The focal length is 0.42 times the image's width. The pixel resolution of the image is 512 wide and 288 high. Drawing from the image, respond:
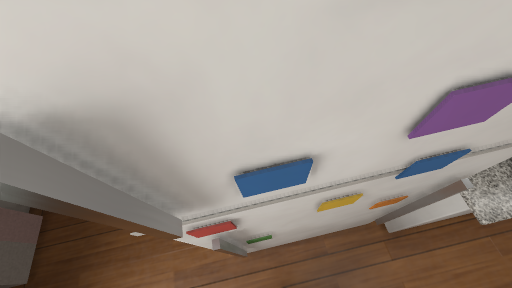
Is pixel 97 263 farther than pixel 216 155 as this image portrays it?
Yes

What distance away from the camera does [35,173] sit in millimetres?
169

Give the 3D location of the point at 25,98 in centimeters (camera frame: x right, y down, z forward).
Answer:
(-15.7, -3.1, 15.3)

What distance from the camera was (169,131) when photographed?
21.9 cm

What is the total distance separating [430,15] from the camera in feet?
0.54

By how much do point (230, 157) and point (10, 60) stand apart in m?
0.21

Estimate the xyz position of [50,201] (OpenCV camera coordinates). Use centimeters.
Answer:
(-16.6, 4.7, 18.3)

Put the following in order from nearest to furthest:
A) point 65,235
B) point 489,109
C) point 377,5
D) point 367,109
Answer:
point 377,5 → point 367,109 → point 489,109 → point 65,235

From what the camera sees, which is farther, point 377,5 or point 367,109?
point 367,109

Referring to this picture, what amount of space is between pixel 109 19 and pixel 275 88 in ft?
0.41

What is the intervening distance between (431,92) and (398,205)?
1110 millimetres

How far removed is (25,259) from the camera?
179.0 cm

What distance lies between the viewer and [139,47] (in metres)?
0.14

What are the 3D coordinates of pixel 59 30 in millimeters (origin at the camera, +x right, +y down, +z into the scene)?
(-106, -61, 122)

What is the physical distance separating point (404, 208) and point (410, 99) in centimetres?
103.7

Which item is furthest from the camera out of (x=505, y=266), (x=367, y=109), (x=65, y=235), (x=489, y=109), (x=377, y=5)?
(x=65, y=235)

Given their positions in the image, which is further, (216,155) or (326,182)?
(326,182)

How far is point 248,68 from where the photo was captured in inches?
6.78

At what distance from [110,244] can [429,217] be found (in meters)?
2.33

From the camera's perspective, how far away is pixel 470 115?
31.2 cm

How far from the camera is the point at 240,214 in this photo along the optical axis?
58.4 centimetres

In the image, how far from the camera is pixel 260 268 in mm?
1723

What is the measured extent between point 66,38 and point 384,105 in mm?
290
